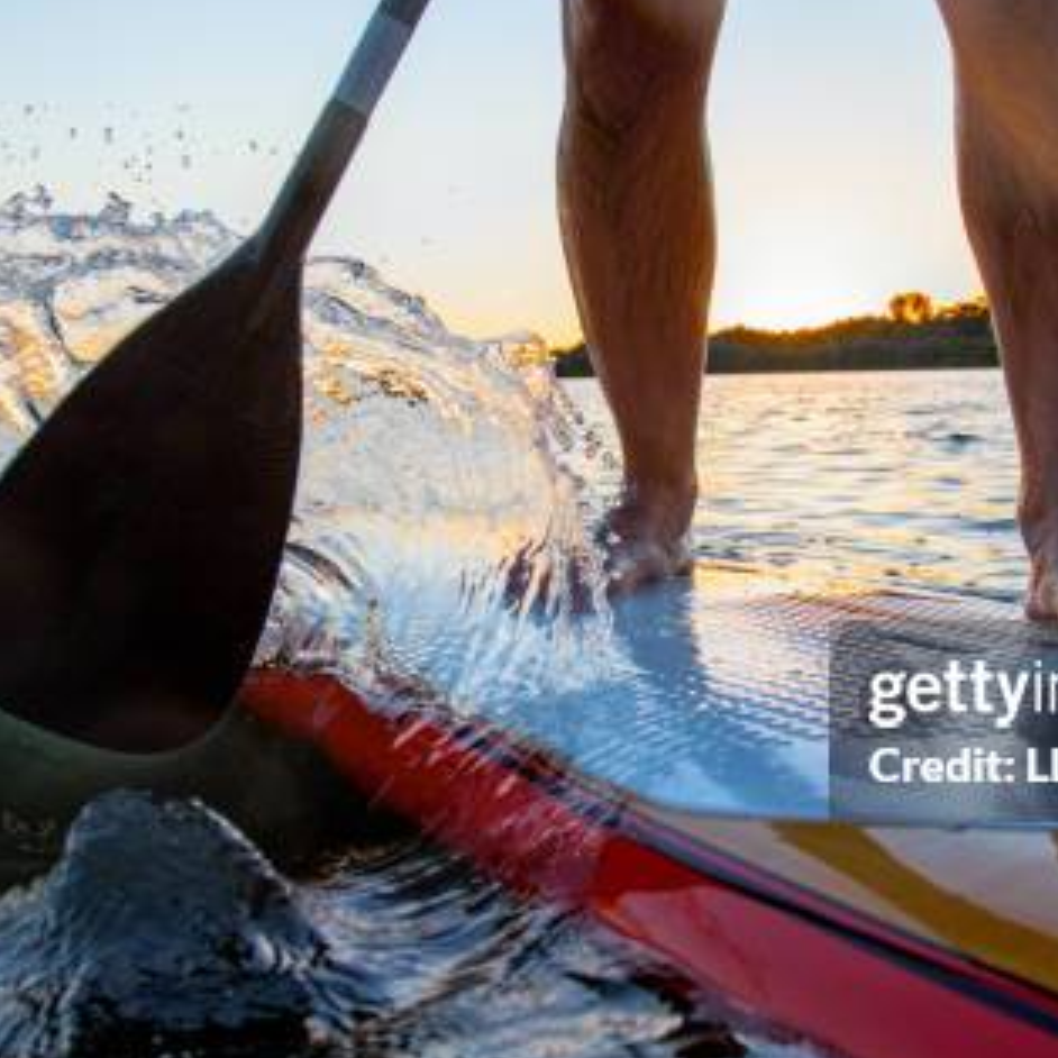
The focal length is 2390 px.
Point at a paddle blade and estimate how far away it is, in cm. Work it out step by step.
Position in the image: (143, 527)
Opposite edges: (35, 722), (277, 271)
Apparent size = √((277 − 35)² + (722 − 271)²) = 512 px
True size ≈ 37.0 cm
Distance from the camera = focal length × true size / apparent size = 2390 × 37.0 / 512 = 172.7 cm
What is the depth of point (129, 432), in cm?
175.0
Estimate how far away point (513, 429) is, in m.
2.163
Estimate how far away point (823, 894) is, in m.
1.306
